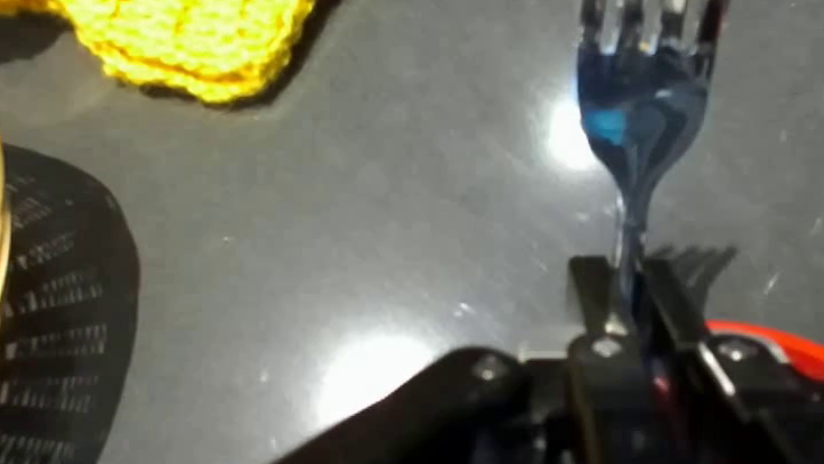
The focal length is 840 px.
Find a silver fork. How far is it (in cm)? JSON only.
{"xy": [640, 79], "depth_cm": 14.7}
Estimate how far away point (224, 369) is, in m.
0.262
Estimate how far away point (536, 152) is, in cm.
28.1
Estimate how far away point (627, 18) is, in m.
0.142
